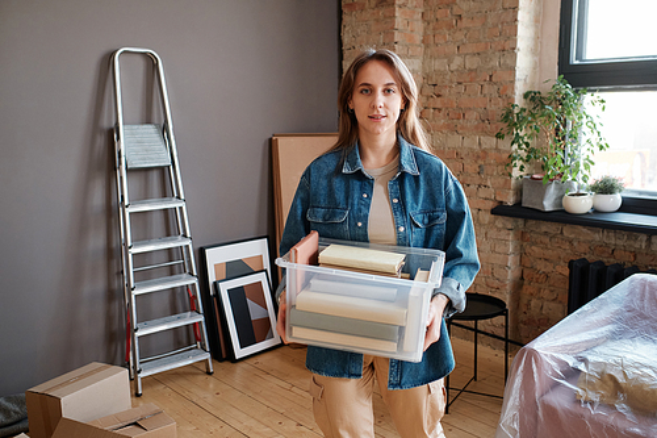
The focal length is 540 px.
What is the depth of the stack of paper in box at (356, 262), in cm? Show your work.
Endpoints: (319, 252), (403, 265)
Actual size ≈ 19.9 cm
Size in the image = √((403 - 319)² + (265 - 252)²) = 85 px
Distance = focal length · actual size / size in the image = 540 · 19.9 / 85 = 126.4 cm
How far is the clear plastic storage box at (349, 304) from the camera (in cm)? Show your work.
Endpoints: (275, 261), (440, 286)
Actual size ≈ 37.8 cm
Size in the image = √((440 - 275)² + (286 - 261)²) = 167 px
Distance = focal length · actual size / size in the image = 540 · 37.8 / 167 = 122.2 cm
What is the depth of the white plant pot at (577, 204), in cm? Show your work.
Endpoints: (562, 203), (592, 203)
Actual size ≈ 16.0 cm
Size in the image = 592 - 562 = 30 px
Distance = focal length · actual size / size in the image = 540 · 16.0 / 30 = 288.0 cm
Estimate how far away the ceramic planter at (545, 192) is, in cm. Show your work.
Endpoints: (522, 184), (576, 190)
Actual size ≈ 29.7 cm
Size in the image = √((576 - 522)² + (190 - 184)²) = 54 px
Distance = focal length · actual size / size in the image = 540 · 29.7 / 54 = 297.0 cm
